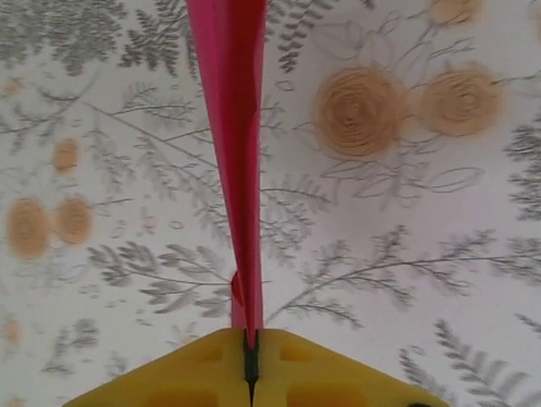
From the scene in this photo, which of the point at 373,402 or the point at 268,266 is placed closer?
the point at 373,402

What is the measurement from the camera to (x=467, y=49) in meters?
0.195

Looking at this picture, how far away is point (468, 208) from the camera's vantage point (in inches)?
7.73

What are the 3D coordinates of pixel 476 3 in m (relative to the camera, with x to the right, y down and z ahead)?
(0.081, -0.079, 0.193)

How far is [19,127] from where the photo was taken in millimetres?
302

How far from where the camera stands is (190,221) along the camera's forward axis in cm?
25.0

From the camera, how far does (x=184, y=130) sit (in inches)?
9.86

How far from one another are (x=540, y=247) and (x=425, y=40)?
3.59 inches

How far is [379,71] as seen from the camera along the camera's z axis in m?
0.209

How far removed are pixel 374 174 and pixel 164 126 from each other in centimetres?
11.3

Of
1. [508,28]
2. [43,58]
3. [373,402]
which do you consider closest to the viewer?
[373,402]

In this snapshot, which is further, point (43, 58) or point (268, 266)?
point (43, 58)

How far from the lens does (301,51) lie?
22.3 centimetres

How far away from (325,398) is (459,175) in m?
0.147

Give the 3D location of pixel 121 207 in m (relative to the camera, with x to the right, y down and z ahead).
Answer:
(-0.083, 0.002, 0.269)

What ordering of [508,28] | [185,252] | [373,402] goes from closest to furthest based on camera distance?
[373,402] → [508,28] → [185,252]

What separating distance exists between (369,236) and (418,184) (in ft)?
0.098

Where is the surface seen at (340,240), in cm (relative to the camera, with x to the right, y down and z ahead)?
(3.0, 1.6, 21.8)

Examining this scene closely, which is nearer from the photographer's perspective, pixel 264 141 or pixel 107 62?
pixel 264 141

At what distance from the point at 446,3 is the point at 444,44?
1.7cm

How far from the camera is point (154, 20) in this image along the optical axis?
0.257m

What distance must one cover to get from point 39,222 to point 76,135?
60 millimetres

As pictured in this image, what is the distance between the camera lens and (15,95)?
0.304m
